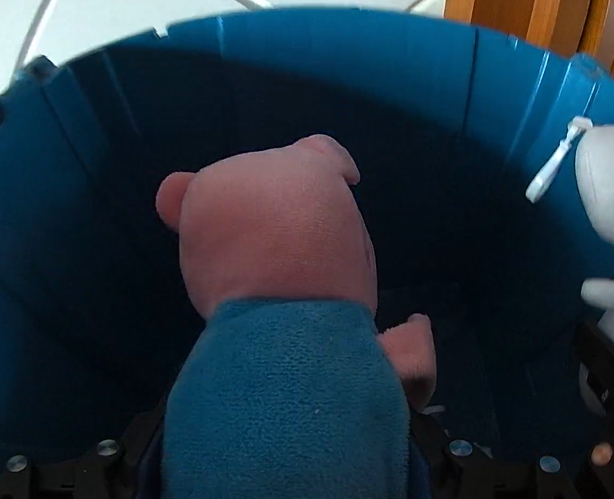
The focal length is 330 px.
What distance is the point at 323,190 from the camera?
11.9cm

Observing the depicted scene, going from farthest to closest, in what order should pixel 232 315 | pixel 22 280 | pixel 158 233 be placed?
pixel 158 233 → pixel 22 280 → pixel 232 315

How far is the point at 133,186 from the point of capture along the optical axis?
23.1cm

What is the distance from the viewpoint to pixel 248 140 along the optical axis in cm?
22.9

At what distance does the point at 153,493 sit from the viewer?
0.203ft

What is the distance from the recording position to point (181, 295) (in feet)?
0.99

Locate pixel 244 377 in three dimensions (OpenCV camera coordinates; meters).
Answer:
(-0.016, 0.033, 0.080)

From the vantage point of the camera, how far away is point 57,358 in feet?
0.44

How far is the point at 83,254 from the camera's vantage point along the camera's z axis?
174 mm

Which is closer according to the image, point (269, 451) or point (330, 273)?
point (269, 451)

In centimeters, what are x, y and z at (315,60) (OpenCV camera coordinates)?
(0.7, -12.3, 18.9)

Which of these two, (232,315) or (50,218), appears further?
(50,218)

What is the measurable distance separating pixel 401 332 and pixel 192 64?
0.19 metres

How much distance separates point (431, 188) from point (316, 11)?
0.18m

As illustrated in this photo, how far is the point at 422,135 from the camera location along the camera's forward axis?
23.8cm

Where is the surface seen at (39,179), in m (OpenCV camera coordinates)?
(-0.145, -0.045, 0.136)

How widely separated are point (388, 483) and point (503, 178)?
0.923 feet

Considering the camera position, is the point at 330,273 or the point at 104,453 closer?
the point at 104,453

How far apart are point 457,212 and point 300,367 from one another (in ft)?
0.91

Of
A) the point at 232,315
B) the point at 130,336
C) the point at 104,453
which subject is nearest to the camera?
the point at 104,453

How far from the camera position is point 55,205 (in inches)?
5.91

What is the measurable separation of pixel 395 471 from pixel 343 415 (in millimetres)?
24
